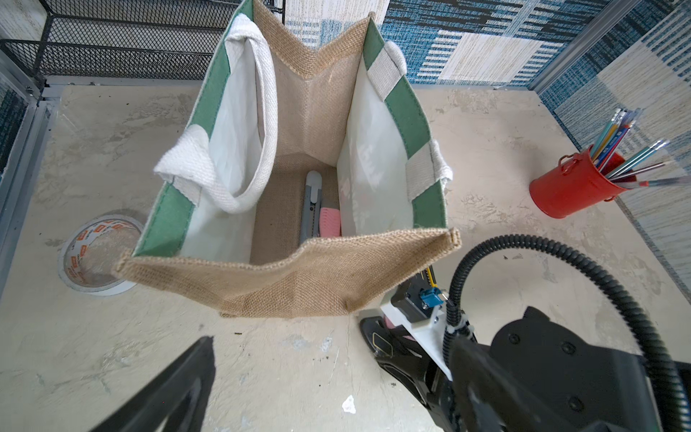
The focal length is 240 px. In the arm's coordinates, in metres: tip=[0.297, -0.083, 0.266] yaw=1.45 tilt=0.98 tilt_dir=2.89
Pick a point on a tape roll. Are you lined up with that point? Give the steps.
Tape roll: at (97, 253)
Going straight down, the gripper lands at: (295, 349)
Gap right in the image ≈ -0.261 m
Gap up in the image ≈ 0.100 m
Image right, in the arm's axes = (cos(yaw), sin(yaw)) = (cos(1.45), sin(1.45)) = (0.121, 0.993)
Image up, in the arm's axes = (-sin(yaw), cos(yaw)) = (-0.993, 0.121)
Move = gap right * image right + gap up * image up = -0.261 * (0.121, 0.993) + 0.100 * (-0.993, 0.121) = (-0.131, -0.247) m
Goal = tip + move = (0.297, -0.083) + (-0.131, -0.247) = (0.166, -0.330) m
Distance to move = sqrt((-0.131)^2 + (-0.247)^2) = 0.280 m
Lined up (within 0.02 m)? 0.280 >= 0.02, so no
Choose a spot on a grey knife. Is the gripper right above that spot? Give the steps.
Grey knife: at (312, 202)
Going straight down, the gripper lands at: (295, 349)
Gap right in the image ≈ 0.010 m
Gap up in the image ≈ 0.196 m
Image right, in the arm's axes = (cos(yaw), sin(yaw)) = (cos(1.45), sin(1.45)) = (0.121, 0.993)
Image up, in the arm's axes = (-sin(yaw), cos(yaw)) = (-0.993, 0.121)
Move = gap right * image right + gap up * image up = 0.010 * (0.121, 0.993) + 0.196 * (-0.993, 0.121) = (-0.193, 0.034) m
Goal = tip + move = (0.297, -0.083) + (-0.193, 0.034) = (0.104, -0.049) m
Distance to move = sqrt((-0.193)^2 + 0.034^2) = 0.196 m
Lined up (within 0.02 m)? 0.196 >= 0.02, so no
